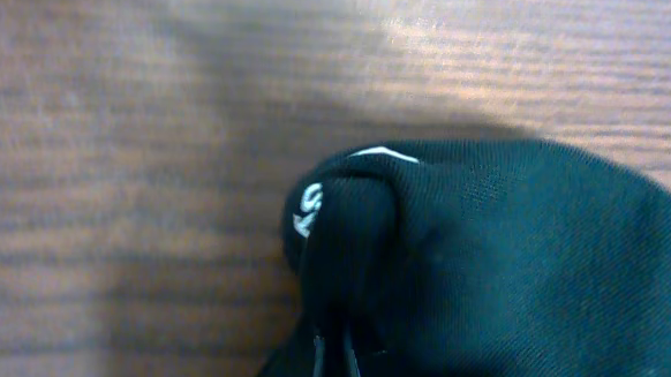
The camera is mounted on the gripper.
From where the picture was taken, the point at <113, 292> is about 0.098 m away.
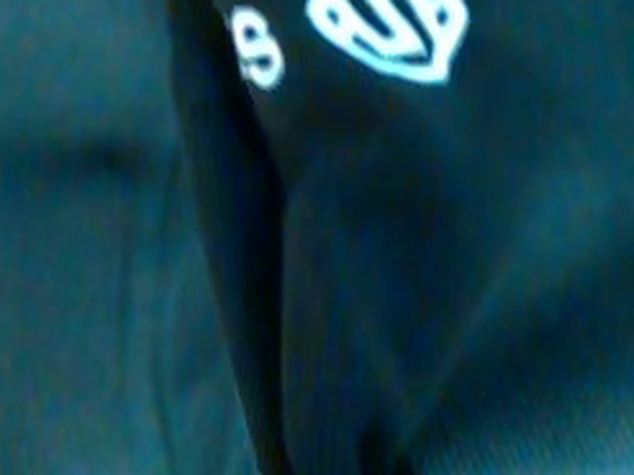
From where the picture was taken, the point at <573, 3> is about 0.150 m away.
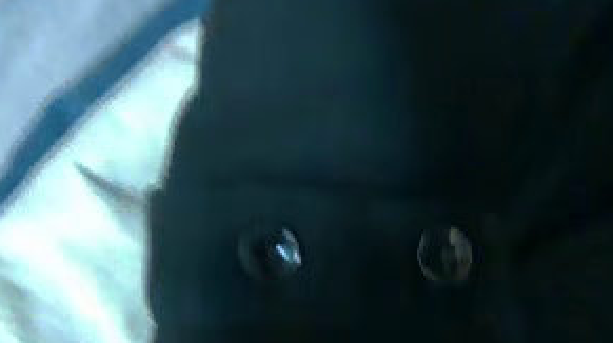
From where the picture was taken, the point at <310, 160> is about 0.149 m away.
